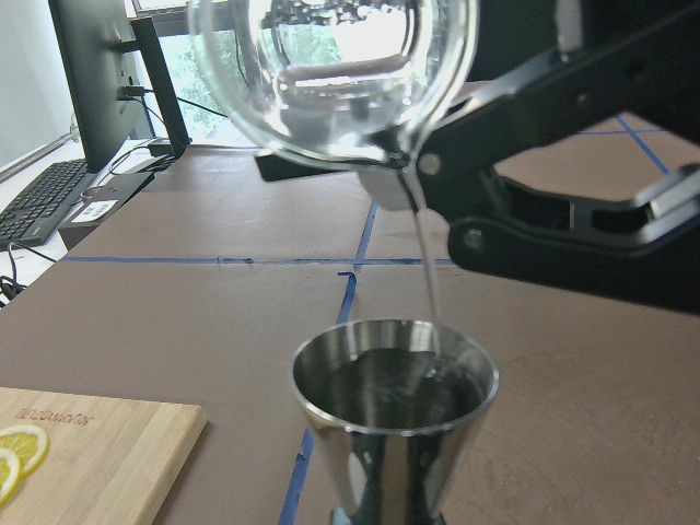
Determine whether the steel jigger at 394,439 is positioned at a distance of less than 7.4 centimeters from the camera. No.
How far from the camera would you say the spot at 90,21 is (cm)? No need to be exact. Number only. 83
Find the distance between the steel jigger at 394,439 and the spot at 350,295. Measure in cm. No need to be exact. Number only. 40
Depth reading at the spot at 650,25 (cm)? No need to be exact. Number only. 9
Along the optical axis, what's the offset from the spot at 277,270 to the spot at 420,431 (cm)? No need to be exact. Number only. -46
